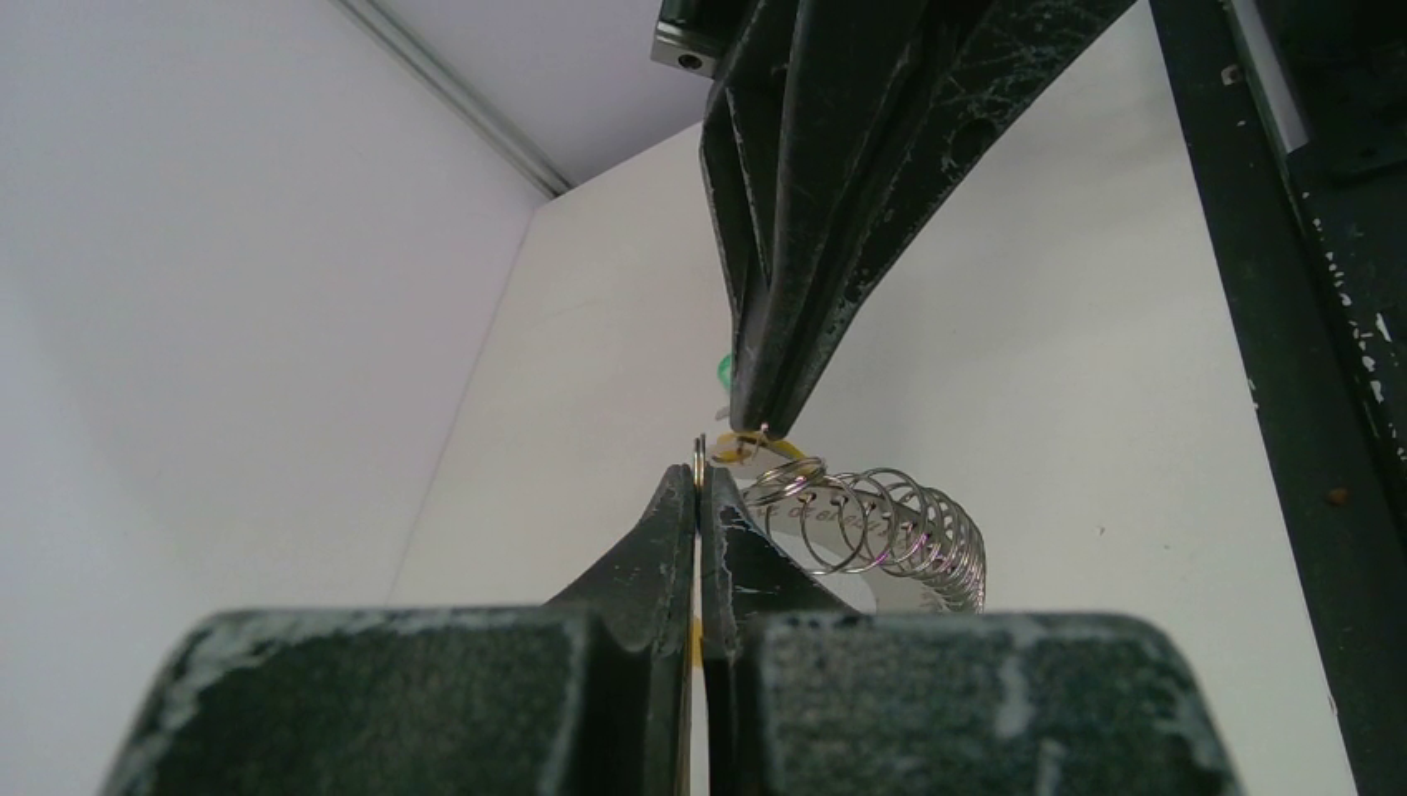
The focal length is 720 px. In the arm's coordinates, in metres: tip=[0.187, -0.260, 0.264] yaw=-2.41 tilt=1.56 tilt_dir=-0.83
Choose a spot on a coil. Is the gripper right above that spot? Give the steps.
Coil: at (906, 534)
Where the gripper would land: (1054, 733)
Error right in the picture: about 0.023 m, after correcting for the viewing angle (in raw pixels, the point is left of the landing spot)
Error up in the picture: about 0.005 m
Picture right, in the arm's axes = (cos(yaw), sin(yaw)) = (cos(-2.41), sin(-2.41)) = (-0.744, -0.668)
Picture up, in the arm's axes = (-sin(yaw), cos(yaw)) = (0.668, -0.744)
Move = error right * picture right + error up * picture up = 0.023 * (-0.744, -0.668) + 0.005 * (0.668, -0.744) = (-0.014, -0.019) m
Target = tip + move = (0.187, -0.260) + (-0.014, -0.019) = (0.173, -0.279) m
Length of the move = sqrt((-0.014)^2 + (-0.019)^2) = 0.024 m
Lined up (within 0.02 m)? 0.024 >= 0.02, so no
